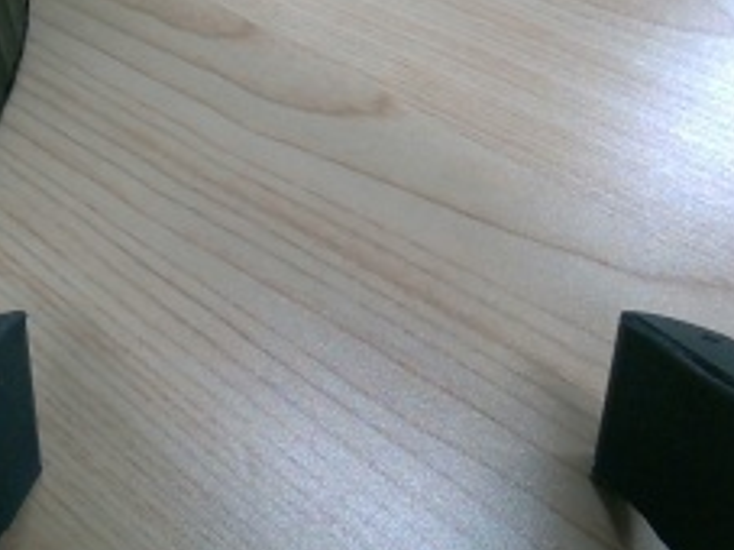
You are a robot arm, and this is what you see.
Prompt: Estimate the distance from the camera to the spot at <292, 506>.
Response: 97 mm

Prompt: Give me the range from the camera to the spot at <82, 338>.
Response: 106 mm

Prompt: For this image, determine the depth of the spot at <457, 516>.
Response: 100 mm

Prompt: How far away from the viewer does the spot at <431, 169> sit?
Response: 132 mm

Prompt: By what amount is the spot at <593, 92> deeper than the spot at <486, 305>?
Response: 28 mm

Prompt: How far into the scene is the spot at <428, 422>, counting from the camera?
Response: 106 mm

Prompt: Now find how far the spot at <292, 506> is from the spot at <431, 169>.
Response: 66 mm

